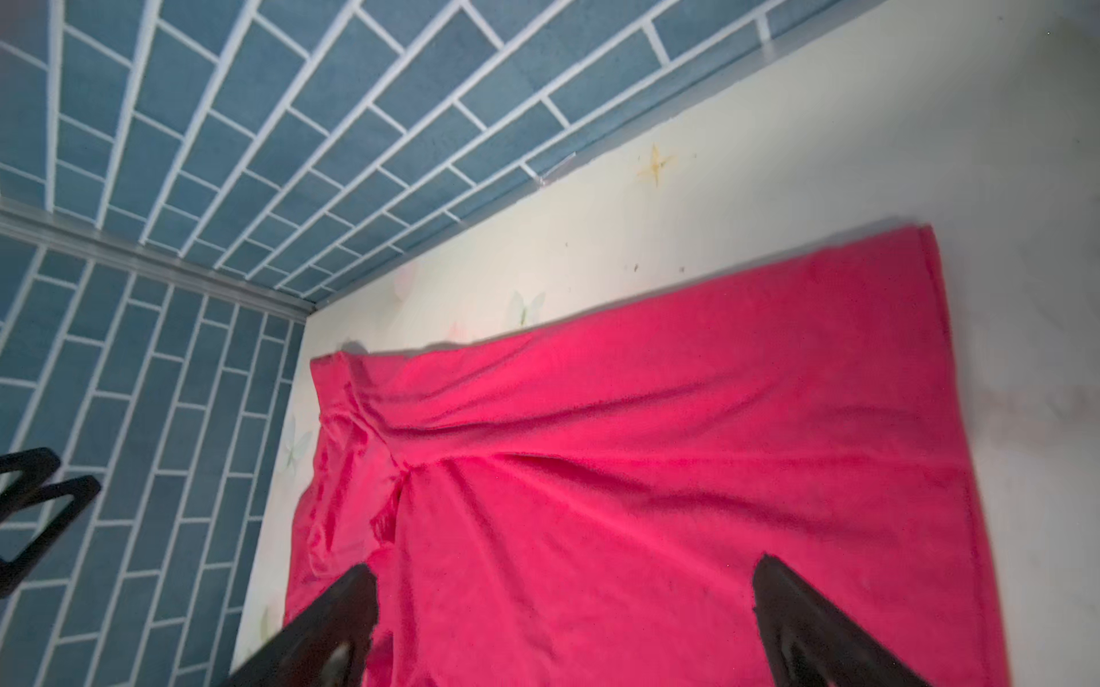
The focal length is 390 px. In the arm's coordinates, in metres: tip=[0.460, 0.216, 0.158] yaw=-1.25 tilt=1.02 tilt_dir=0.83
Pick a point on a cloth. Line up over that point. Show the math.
Cloth: pixel (563, 480)
Where the gripper would land: (721, 546)
Offset right in the image ≈ -0.099 m
Offset up in the image ≈ 0.036 m
Image right, in the arm's axes = (cos(yaw), sin(yaw)) = (cos(-1.25), sin(-1.25)) = (0.315, -0.949)
Image up, in the arm's axes = (-sin(yaw), cos(yaw)) = (0.949, 0.315)
Move = offset right × image right + offset up × image up = -0.099 × (0.315, -0.949) + 0.036 × (0.949, 0.315) = (0.003, 0.105) m
New position = tip + move = (0.460, 0.216) + (0.003, 0.105) = (0.463, 0.321) m
Distance to move = √(0.003² + 0.105²) = 0.105 m
Lined up before moving (within 0.02 m)? 0.105 ≥ 0.02, so no
